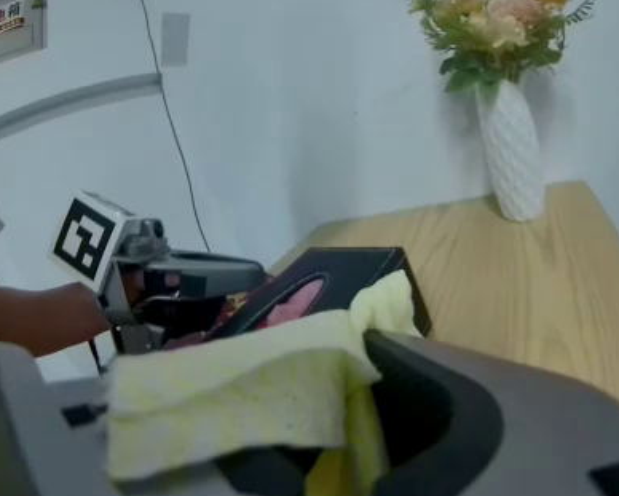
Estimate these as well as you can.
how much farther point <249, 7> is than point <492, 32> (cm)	31.9
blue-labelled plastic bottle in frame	no
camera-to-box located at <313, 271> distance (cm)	21.7
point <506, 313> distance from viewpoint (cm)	17.5
